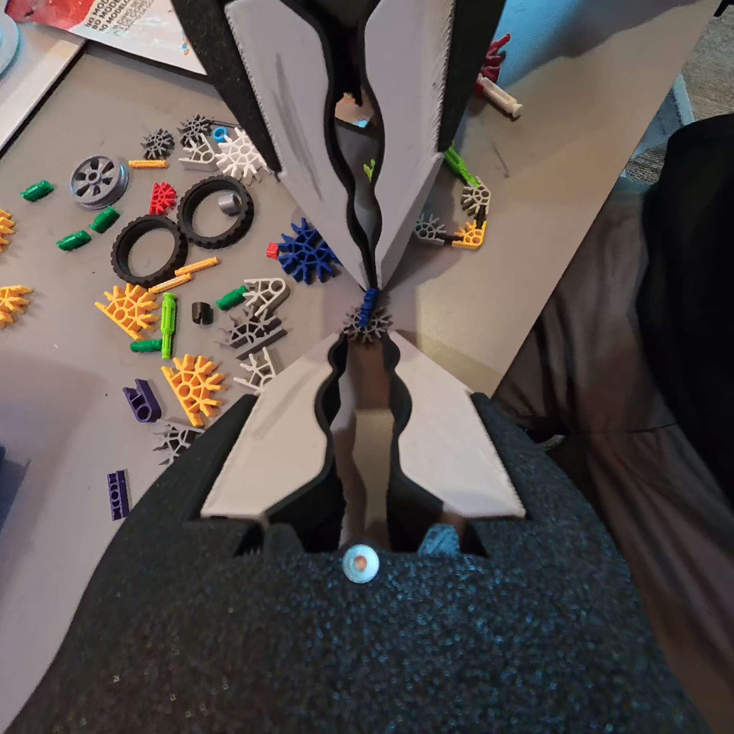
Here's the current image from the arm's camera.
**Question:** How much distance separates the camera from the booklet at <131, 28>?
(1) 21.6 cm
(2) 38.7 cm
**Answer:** (1) 21.6 cm

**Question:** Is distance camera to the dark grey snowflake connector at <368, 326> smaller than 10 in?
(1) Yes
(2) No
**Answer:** (1) Yes

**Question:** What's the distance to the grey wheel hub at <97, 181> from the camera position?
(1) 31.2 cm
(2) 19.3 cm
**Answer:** (2) 19.3 cm

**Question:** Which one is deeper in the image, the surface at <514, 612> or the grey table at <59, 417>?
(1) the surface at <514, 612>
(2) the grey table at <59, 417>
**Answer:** (2) the grey table at <59, 417>

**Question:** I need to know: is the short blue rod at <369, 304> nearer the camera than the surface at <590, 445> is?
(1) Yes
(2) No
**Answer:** (1) Yes

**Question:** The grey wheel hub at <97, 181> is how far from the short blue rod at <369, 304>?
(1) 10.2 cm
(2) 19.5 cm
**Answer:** (2) 19.5 cm

